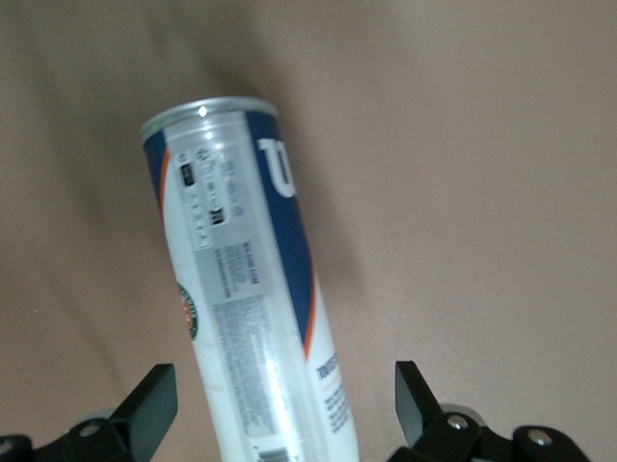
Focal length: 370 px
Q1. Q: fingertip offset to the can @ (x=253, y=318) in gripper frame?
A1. 1.5 centimetres left, 2.1 centimetres up and 0.4 centimetres forward to reach the can @ (x=253, y=318).

